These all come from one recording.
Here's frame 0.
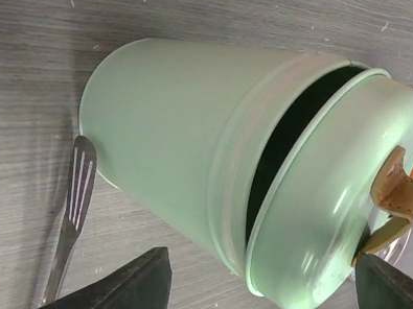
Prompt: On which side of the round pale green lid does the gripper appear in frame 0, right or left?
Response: left

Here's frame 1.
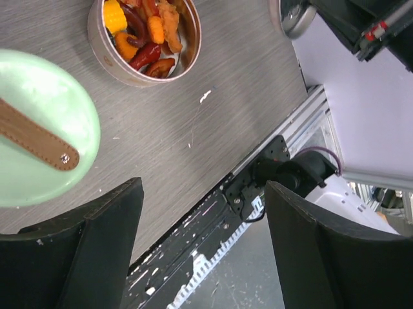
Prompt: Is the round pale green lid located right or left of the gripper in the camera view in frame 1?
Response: left

